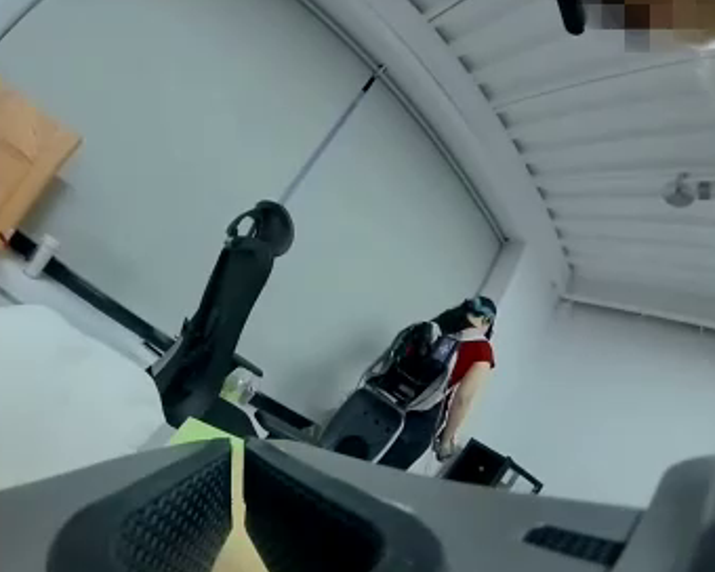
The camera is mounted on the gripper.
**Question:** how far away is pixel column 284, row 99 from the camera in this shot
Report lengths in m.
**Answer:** The camera is 1.533 m from pixel column 284, row 99.

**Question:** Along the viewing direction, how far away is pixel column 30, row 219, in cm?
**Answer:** The depth is 86.0 cm.

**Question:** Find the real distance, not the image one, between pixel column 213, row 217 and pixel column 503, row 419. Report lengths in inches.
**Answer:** Estimated: 115.0 in.

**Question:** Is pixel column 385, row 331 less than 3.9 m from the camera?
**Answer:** Yes.

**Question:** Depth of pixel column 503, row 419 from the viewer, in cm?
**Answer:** Looks like 285.2 cm.

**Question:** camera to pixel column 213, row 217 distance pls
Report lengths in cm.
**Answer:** Estimated at 137.8 cm.

